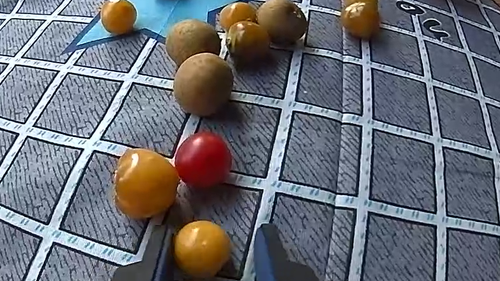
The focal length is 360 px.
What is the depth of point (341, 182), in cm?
14.1
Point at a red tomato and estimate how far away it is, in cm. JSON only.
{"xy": [202, 157], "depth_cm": 13.0}
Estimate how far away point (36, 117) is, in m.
0.16
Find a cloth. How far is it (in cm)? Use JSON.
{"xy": [427, 162], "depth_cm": 14.5}
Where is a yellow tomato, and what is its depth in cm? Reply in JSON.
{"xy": [144, 178], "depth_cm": 12.2}
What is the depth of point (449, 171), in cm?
14.2
